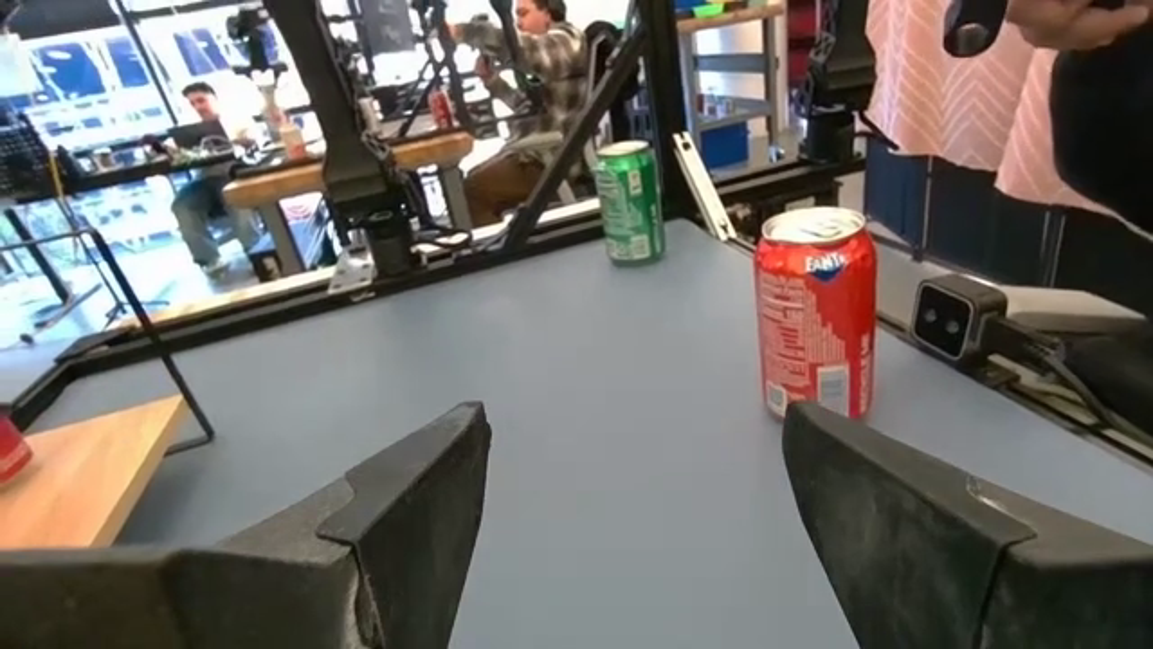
For a 3.4 centimeters opening, is the green can at (626, 161) narrow enough?
a. Yes
b. No
b
Longest side of the green can at (626, 161) — how long?
a. 5 centimeters
b. 13 centimeters
c. 8 centimeters
d. 21 centimeters
b
closer one? the red can at (815, 251) / the green can at (626, 161)
a. the red can
b. the green can
a
How far would I have to move to get from the red can at (815, 251) to the green can at (626, 161) in a straight line?
a. 19 centimeters
b. 32 centimeters
b
